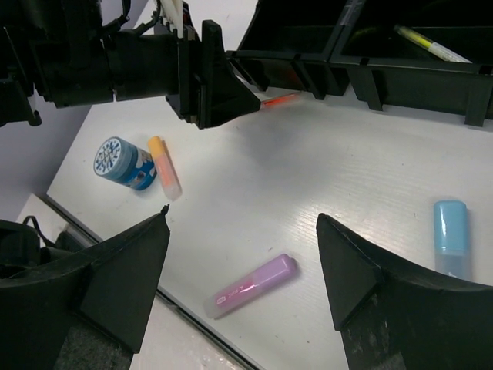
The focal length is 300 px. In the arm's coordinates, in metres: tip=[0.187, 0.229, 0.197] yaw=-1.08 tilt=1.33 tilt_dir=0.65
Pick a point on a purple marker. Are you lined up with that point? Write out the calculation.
Purple marker: pixel (278, 270)
Spot straight below the gripper: (347, 267)
Error right in the image ≈ -0.064 m
Error up in the image ≈ -0.001 m
Image right, in the arm's axes = (cos(yaw), sin(yaw)) = (cos(-1.08), sin(-1.08)) = (0.471, -0.882)
Image up, in the arm's axes = (-sin(yaw), cos(yaw)) = (0.882, 0.471)
Move = error right × image right + error up × image up = -0.064 × (0.471, -0.882) + (-0.001) × (0.882, 0.471) = (-0.031, 0.056) m
Goal = tip + move = (0.187, 0.229) + (-0.031, 0.056) = (0.156, 0.285) m
Distance to move = √((-0.031)² + 0.056²) = 0.064 m
Lined up (within 0.02 m)? 0.064 ≥ 0.02, so no
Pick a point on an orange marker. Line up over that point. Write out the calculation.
Orange marker: pixel (158, 149)
Spot straight below the gripper: (347, 267)
Error right in the image ≈ -0.263 m
Error up in the image ≈ 0.193 m
Image right, in the arm's axes = (cos(yaw), sin(yaw)) = (cos(-1.08), sin(-1.08)) = (0.471, -0.882)
Image up, in the arm's axes = (-sin(yaw), cos(yaw)) = (0.882, 0.471)
Move = error right × image right + error up × image up = -0.263 × (0.471, -0.882) + 0.193 × (0.882, 0.471) = (0.046, 0.323) m
Goal = tip + move = (0.187, 0.229) + (0.046, 0.323) = (0.233, 0.552) m
Distance to move = √(0.046² + 0.323²) = 0.326 m
Lined up before the move (within 0.02 m)? 0.326 ≥ 0.02, so no
